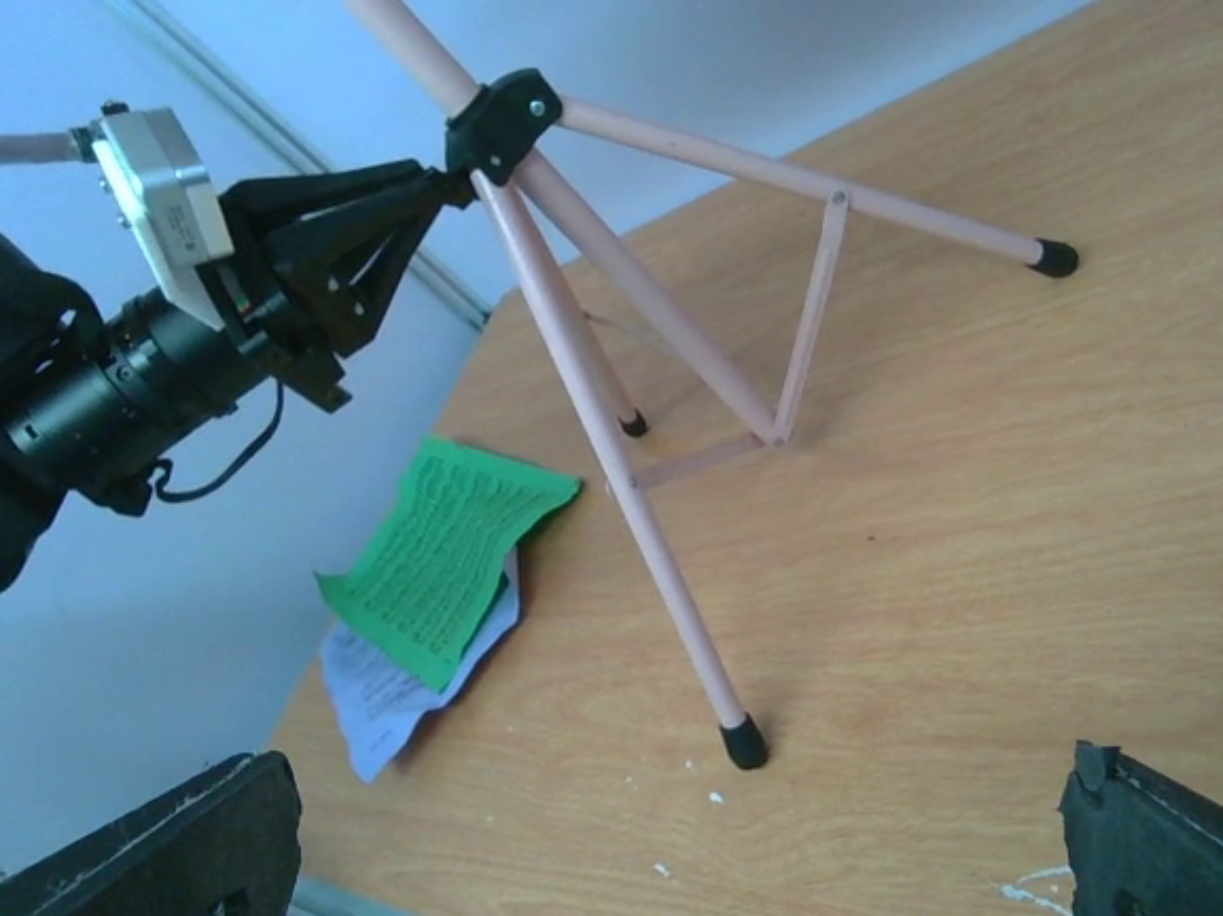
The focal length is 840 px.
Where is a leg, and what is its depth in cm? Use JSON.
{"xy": [554, 306], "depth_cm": 37.2}
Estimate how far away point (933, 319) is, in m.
0.527
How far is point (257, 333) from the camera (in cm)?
33.5
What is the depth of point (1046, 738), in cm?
34.1
